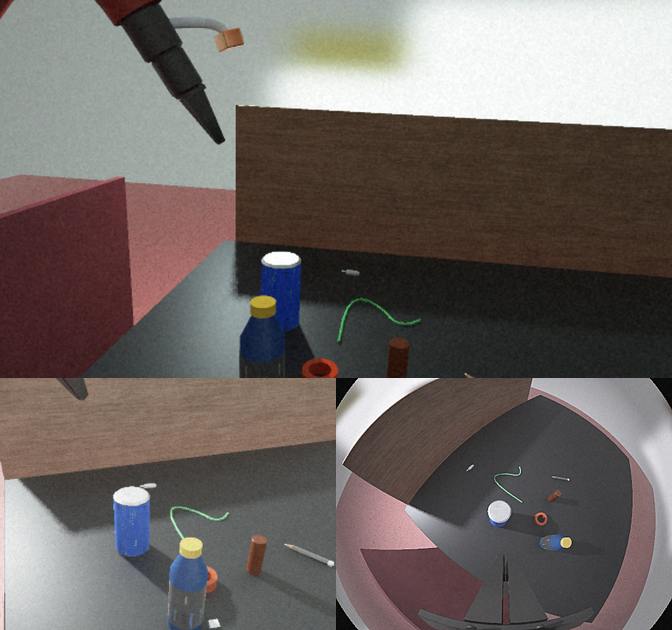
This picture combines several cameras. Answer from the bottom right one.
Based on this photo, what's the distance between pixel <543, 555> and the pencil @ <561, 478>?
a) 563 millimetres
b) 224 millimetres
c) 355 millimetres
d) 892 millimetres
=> c
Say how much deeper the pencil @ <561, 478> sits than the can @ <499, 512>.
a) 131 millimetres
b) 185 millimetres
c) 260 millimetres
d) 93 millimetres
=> b
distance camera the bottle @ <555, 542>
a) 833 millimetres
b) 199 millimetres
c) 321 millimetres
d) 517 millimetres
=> c
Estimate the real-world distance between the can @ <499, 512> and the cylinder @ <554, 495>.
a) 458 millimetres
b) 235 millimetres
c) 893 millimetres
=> b
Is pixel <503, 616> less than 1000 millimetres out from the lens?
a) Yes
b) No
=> a
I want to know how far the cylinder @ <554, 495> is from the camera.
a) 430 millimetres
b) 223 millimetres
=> a
